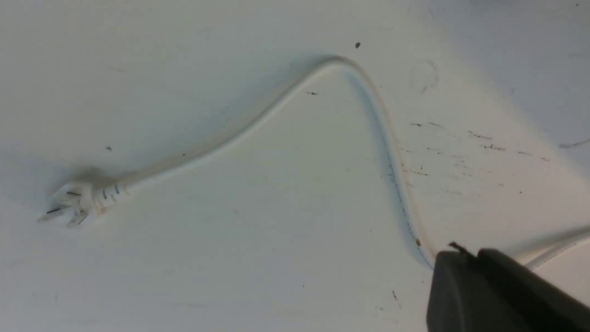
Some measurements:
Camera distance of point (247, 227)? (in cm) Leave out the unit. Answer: 34.7
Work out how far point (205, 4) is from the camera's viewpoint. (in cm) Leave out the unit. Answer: 34.1
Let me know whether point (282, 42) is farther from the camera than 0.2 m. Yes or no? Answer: yes
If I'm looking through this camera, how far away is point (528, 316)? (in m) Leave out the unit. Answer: 0.092
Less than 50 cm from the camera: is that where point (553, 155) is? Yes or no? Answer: yes
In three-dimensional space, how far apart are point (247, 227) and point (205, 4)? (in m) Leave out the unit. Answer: 0.156
